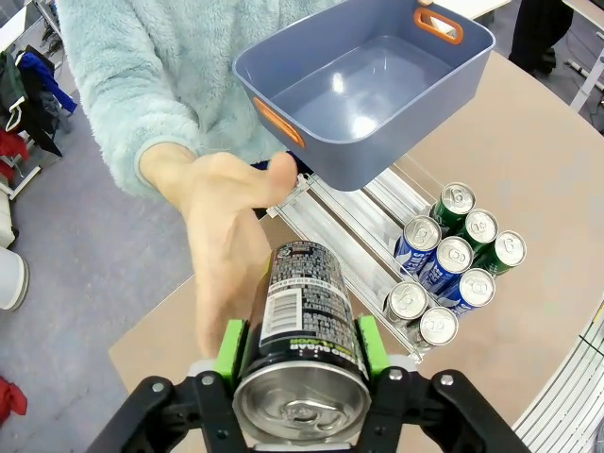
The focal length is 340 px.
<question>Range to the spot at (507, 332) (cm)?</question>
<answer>Its depth is about 49.6 centimetres.</answer>
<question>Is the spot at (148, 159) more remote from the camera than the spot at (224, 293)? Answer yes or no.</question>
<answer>yes</answer>
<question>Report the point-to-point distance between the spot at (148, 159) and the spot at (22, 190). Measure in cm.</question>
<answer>That's roughly 271.8 centimetres.</answer>
